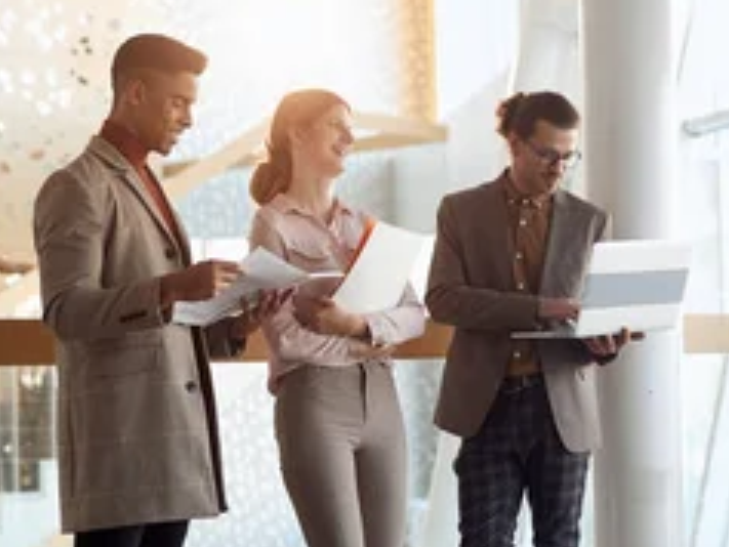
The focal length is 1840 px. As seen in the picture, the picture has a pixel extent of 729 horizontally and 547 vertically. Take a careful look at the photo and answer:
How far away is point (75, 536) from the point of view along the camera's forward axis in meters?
3.83

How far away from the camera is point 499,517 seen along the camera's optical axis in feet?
14.6

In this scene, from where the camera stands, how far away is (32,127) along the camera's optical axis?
11840 mm

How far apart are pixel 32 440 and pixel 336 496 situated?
2.94 metres

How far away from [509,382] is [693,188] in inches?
174

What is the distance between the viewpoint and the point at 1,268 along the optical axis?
10982 mm

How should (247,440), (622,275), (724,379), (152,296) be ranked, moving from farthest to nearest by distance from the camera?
(724,379)
(247,440)
(622,275)
(152,296)

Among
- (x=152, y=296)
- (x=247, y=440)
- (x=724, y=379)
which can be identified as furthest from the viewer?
(x=724, y=379)

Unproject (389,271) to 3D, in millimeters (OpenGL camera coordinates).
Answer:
(54, 3, -3956)

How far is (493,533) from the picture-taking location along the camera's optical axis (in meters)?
4.44

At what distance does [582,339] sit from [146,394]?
1.23 m

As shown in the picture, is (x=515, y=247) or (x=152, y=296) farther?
(x=515, y=247)

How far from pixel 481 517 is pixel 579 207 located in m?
0.82

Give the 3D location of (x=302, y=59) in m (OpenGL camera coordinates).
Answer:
(-0.43, 1.53, -13.35)

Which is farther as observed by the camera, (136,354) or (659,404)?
(659,404)

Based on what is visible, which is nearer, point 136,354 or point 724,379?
point 136,354

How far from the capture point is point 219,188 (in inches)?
513

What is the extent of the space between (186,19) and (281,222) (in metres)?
8.76

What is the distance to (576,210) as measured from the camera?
4612 millimetres

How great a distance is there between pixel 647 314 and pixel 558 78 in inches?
215

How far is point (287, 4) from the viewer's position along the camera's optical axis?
1328 centimetres

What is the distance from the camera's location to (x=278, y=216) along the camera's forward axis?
14.0ft

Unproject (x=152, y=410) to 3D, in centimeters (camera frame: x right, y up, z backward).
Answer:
(-43, -28, -377)
